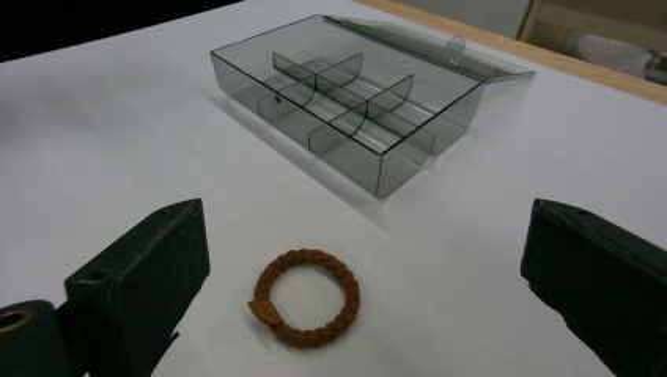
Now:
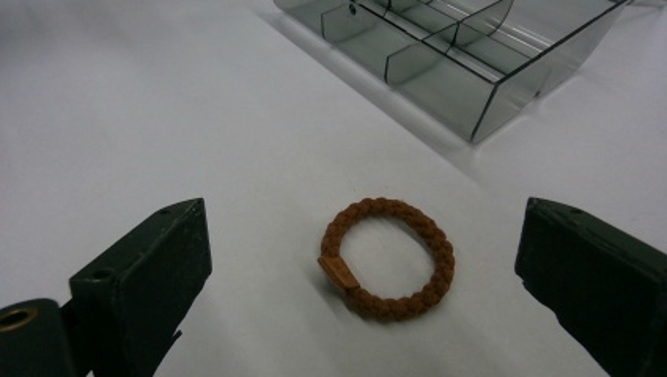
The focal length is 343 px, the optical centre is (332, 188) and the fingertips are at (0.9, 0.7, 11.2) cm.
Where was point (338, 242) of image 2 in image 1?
[268, 288]
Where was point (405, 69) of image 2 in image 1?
[323, 143]
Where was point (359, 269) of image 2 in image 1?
[284, 308]
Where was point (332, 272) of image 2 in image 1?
[259, 313]
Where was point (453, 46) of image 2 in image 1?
[366, 118]
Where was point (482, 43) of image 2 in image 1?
[386, 116]
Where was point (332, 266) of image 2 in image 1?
[260, 307]
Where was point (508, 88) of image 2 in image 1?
[407, 150]
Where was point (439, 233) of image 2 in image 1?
[348, 274]
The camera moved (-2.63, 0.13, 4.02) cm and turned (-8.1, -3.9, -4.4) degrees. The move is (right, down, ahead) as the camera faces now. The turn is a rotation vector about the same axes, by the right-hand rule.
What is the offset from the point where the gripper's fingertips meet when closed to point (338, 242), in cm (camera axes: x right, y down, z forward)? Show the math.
In image 1: (268, 288)
Lens distortion: small
Corrected for the turn = (268, 288) rotated by (8.1, 3.9, 4.4) degrees = (288, 232)
Disparity in x = 288 - 338 = -50 px
Pixels from centre = 288 - 332 = -44 px
Depth = (focal length · move right - pixels from centre · move ahead) / disparity = (343 · (-2.63) - (-44) · 4.02) / (-50) = (-902.09 - (-176.88)) / (-50) = -725.21 / (-50) = 14.5 cm
Right of the camera = (x - centre x) · depth / focal length = (338 - 332) · 14.5 / 343 = 0.3 cm
Down from the camera = (y - centre y) · depth / focal length = (242 - 188) · 14.5 / 343 = 2.3 cm
Offset = (right, down, depth) - fingertips = (0.3, 2.3, 14.5) - (0.9, 0.7, 11.2) = (-0.6, 1.6, 3.3) cm
Between the fingers? no
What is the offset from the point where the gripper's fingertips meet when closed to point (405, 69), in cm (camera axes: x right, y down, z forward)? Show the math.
In image 1: (323, 143)
Lens distortion: small
Corrected for the turn = (323, 143) rotated by (8.1, 3.9, 4.4) degrees = (352, 93)
Disparity in x = 352 - 405 = -53 px
Pixels from centre = 352 - 332 = 20 px
Depth = (focal length · move right - pixels from centre · move ahead) / disparity = (343 · (-2.63) - 20 · 4.02) / (-53) = (-902.09 - 80.4) / (-53) = -982.49 / (-53) = 18.5 cm
Right of the camera = (x - centre x) · depth / focal length = (405 - 332) · 18.5 / 343 = 3.9 cm
Down from the camera = (y - centre y) · depth / focal length = (69 - 188) · 18.5 / 343 = -6.4 cm
Offset = (right, down, depth) - fingertips = (3.9, -6.4, 18.5) - (0.9, 0.7, 11.2) = (3.0, -7.1, 7.3) cm
Between the fingers? no
